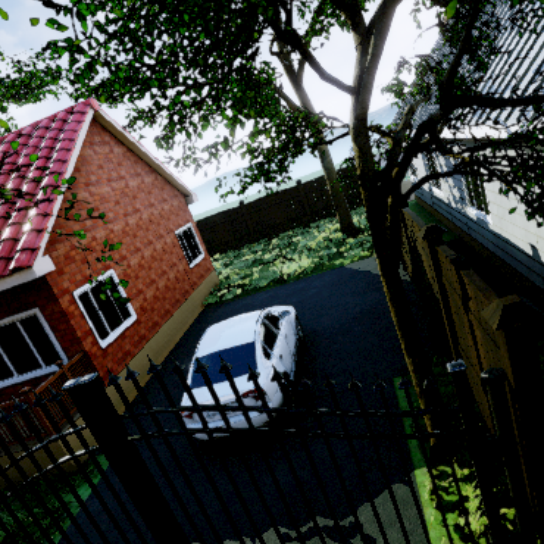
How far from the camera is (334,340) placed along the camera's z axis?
1017cm

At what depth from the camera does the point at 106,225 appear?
1281 cm

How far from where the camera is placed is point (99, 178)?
43.7 feet

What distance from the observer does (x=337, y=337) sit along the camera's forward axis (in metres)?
10.3

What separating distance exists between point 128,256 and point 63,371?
4.63m

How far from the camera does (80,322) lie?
1030cm

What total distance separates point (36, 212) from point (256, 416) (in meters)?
6.47

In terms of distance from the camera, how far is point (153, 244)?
49.7 feet

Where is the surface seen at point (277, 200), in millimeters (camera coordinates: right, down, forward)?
(357, -3674, 26308)

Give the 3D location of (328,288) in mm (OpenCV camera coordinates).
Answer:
(1721, 577, 14034)

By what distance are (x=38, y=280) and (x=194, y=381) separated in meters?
4.17

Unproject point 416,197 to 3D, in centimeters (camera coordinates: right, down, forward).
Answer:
(664, -324, 2174)

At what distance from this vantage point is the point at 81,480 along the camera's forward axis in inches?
326

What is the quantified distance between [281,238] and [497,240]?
1575cm

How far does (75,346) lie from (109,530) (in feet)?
14.9

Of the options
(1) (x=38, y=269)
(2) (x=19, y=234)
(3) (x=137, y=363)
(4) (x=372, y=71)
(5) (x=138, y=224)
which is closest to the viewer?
(4) (x=372, y=71)

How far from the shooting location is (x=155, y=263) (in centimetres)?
1477

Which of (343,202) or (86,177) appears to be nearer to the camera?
(86,177)

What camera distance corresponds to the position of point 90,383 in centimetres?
387

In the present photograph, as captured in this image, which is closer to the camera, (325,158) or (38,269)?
(38,269)

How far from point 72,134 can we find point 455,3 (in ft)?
39.4

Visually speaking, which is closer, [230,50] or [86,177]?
[230,50]

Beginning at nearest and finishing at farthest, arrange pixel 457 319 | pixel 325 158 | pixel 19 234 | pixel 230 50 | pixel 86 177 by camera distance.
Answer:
1. pixel 230 50
2. pixel 457 319
3. pixel 19 234
4. pixel 86 177
5. pixel 325 158
